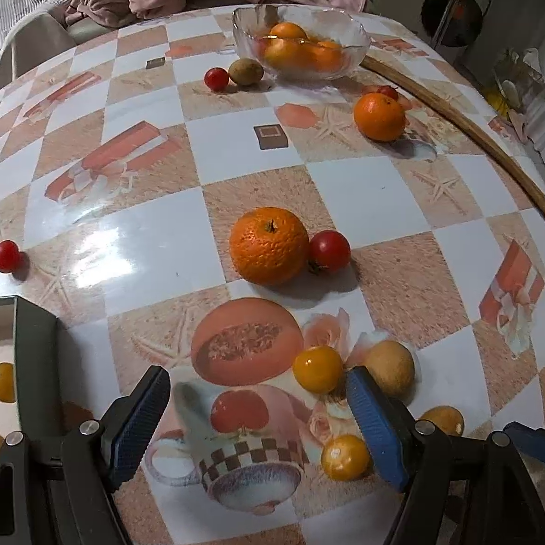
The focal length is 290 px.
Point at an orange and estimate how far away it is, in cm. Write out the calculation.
Pixel: (269, 242)
Endpoints: (229, 245), (308, 245)
Size in the image = 308 - 229 = 79 px
Actual size: about 3.4 cm
Distance = focal length * actual size / size in the image = 290 * 3.4 / 79 = 12.5 cm
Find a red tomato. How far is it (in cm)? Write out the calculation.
Pixel: (328, 246)
Endpoints: (330, 230), (330, 272)
Size in the image = 272 - 230 = 42 px
Actual size: about 2.0 cm
Distance = focal length * actual size / size in the image = 290 * 2.0 / 42 = 13.8 cm
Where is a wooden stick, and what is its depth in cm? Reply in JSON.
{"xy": [423, 93], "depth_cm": 18.9}
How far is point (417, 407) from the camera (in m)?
0.123
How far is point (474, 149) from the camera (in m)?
0.184
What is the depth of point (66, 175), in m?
0.160
